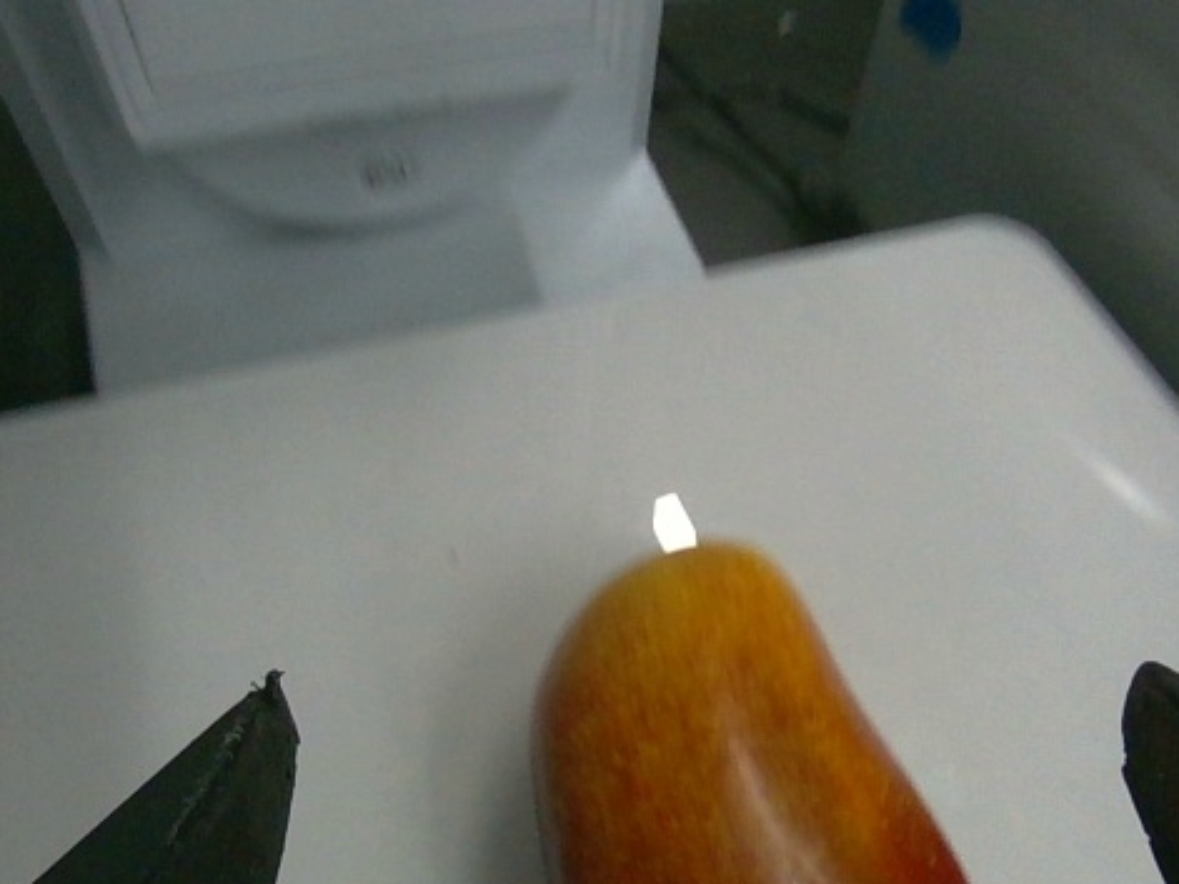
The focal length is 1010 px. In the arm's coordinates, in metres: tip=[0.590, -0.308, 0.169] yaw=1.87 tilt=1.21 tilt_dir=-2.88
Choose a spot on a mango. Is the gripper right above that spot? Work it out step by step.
Mango: pixel (767, 860)
Where the gripper would land: (658, 878)
Gap right in the image ≈ 0.014 m
Gap up in the image ≈ 0.002 m
Image right, in the arm's axes = (cos(yaw), sin(yaw)) = (cos(1.87), sin(1.87)) = (-0.295, 0.956)
Image up, in the arm's axes = (-sin(yaw), cos(yaw)) = (-0.956, -0.295)
Move = gap right × image right + gap up × image up = 0.014 × (-0.295, 0.956) + 0.002 × (-0.956, -0.295) = (-0.006, 0.013) m
New position = tip + move = (0.590, -0.308) + (-0.006, 0.013) = (0.584, -0.295) m
Length of the move = √((-0.006)² + 0.013²) = 0.014 m
Lined up (within 0.02 m)? 0.014 < 0.02, so yes
